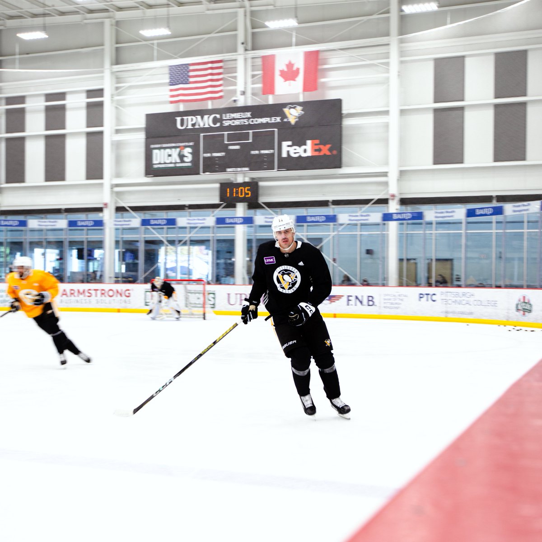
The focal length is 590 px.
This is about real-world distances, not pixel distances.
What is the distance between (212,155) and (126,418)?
16.3 meters

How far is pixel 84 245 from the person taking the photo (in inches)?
829

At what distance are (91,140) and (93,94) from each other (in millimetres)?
1682

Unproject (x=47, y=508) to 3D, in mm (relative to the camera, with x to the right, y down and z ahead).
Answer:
(-977, 1040, 2582)

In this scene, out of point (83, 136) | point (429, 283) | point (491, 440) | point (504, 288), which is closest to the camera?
point (491, 440)

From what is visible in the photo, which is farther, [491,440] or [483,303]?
[483,303]

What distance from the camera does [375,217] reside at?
55.3 feet

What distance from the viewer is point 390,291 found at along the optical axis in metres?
15.1

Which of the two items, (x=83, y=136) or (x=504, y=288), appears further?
(x=83, y=136)

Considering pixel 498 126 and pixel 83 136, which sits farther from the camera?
pixel 83 136

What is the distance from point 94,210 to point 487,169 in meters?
13.7

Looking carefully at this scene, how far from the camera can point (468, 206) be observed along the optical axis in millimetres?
18109

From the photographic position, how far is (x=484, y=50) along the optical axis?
17.8 meters

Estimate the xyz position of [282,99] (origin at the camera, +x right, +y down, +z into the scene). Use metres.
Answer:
(0.40, -5.73, 19.67)

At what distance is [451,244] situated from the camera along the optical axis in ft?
56.4

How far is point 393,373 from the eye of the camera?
21.1ft

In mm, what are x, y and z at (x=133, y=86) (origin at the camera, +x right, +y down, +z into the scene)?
(-4966, -6646, 21312)

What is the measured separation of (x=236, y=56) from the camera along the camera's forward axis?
19875mm

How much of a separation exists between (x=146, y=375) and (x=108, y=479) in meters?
3.35

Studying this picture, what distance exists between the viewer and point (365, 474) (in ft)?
10.0

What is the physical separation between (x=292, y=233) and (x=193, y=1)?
18246mm

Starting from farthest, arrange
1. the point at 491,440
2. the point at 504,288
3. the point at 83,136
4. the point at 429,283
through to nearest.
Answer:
the point at 83,136
the point at 429,283
the point at 504,288
the point at 491,440

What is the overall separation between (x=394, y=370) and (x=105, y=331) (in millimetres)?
6646
